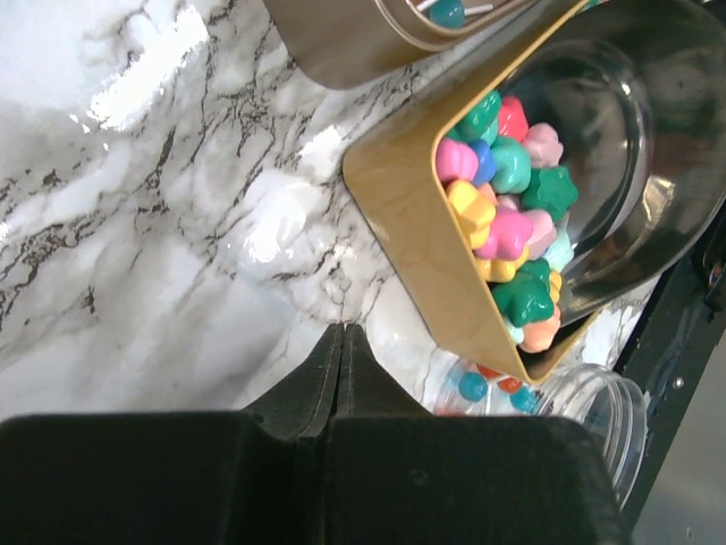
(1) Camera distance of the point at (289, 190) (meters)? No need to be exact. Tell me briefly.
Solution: 0.16 m, roughly.
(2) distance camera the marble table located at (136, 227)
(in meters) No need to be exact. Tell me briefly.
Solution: It's about 0.14 m away.
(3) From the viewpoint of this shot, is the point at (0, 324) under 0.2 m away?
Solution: Yep.
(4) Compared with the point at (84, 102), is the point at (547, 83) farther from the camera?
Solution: Yep.
